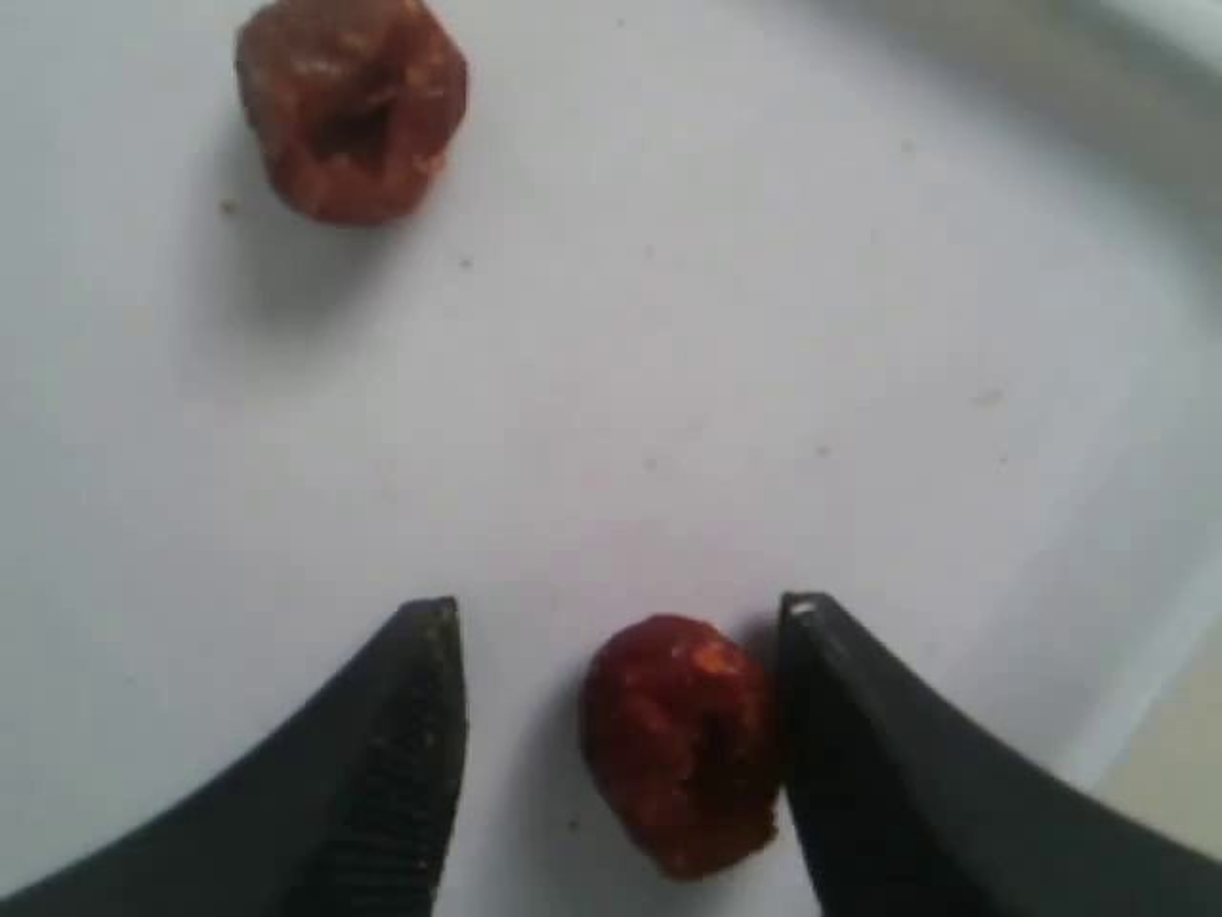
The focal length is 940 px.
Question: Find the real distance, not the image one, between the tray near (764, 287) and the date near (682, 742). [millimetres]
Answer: Looks like 55 millimetres.

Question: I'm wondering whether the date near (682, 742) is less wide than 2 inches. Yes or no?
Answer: yes

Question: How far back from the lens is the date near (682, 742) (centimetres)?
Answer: That's 10.7 centimetres.

